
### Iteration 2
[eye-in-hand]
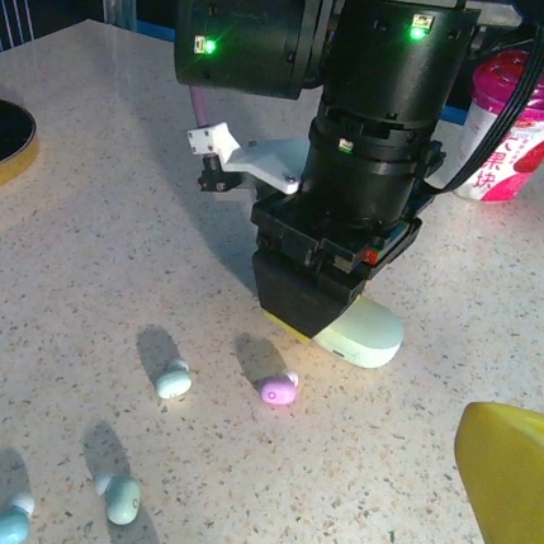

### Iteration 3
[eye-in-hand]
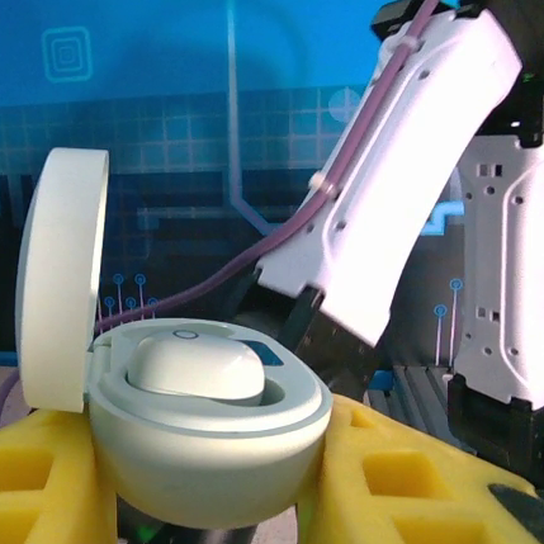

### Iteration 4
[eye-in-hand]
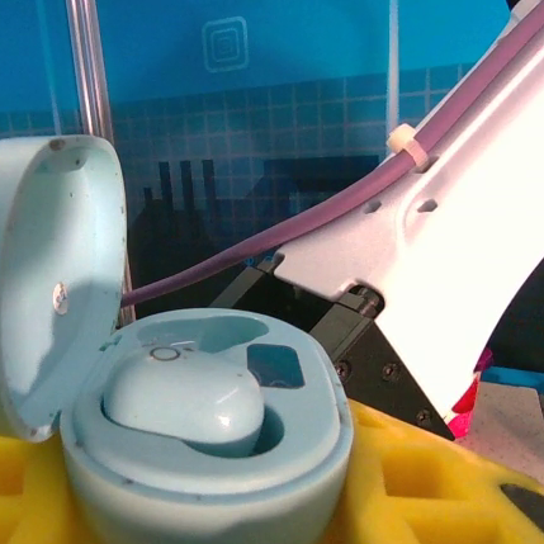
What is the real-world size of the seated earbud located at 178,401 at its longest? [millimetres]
20 millimetres
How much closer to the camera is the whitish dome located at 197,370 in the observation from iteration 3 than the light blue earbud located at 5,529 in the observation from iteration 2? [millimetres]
145 millimetres
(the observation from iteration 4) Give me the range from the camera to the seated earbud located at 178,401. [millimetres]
59 millimetres
